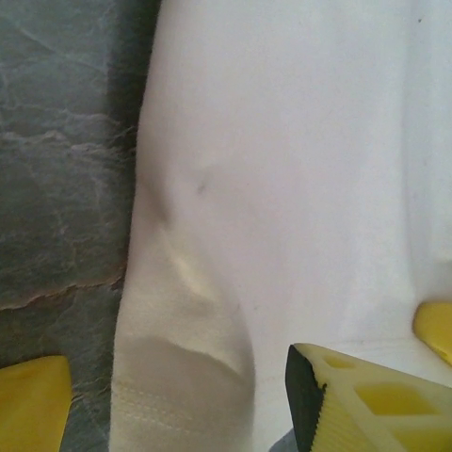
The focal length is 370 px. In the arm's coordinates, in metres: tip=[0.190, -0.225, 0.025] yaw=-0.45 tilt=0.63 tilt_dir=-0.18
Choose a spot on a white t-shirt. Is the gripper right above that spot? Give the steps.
White t-shirt: at (290, 159)
Where the gripper would land: (159, 348)
Gap right in the image ≈ 0.051 m
Gap up in the image ≈ 0.046 m
Image right, in the arm's axes = (cos(yaw), sin(yaw)) = (cos(-0.45), sin(-0.45)) = (0.900, -0.435)
Image up, in the arm's axes = (-sin(yaw), cos(yaw)) = (0.435, 0.900)
Move = gap right × image right + gap up × image up = 0.051 × (0.900, -0.435) + 0.046 × (0.435, 0.900) = (0.066, 0.019) m
Target = tip + move = (0.190, -0.225) + (0.066, 0.019) = (0.256, -0.206) m
Distance to move = √(0.066² + 0.019²) = 0.069 m
Lined up (within 0.02 m)? 0.069 ≥ 0.02, so no
